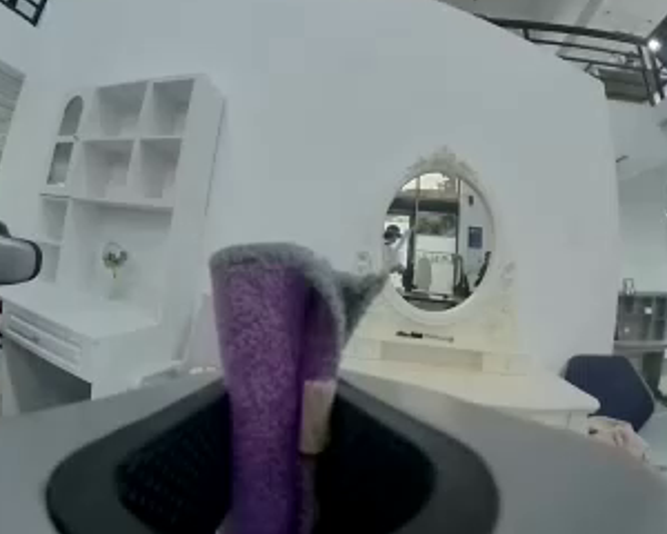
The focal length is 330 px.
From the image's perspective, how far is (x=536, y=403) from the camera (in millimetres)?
925

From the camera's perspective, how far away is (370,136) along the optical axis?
1.400 metres

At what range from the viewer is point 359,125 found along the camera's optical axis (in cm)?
140.7

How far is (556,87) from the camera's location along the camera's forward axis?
1292 millimetres

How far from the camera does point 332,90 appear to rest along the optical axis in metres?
1.426

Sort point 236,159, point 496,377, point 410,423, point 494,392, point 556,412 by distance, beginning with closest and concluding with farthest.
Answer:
point 410,423 → point 556,412 → point 494,392 → point 496,377 → point 236,159

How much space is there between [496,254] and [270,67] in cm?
136.2

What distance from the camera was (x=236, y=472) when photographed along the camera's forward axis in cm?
9.3

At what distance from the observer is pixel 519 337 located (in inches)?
51.19

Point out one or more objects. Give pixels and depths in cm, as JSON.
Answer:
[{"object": "cloth", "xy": [270, 426], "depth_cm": 9.0}]

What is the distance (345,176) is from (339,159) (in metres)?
0.088

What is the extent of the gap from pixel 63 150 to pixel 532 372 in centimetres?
248.7

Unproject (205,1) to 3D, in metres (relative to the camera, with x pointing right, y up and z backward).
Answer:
(-0.739, 1.609, -1.542)

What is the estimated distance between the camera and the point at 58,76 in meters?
1.699

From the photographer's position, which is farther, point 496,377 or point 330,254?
point 330,254

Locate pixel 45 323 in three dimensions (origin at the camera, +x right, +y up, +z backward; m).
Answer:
(-1.036, -0.253, -0.973)

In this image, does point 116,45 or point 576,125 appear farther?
point 116,45

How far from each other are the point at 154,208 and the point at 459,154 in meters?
1.357
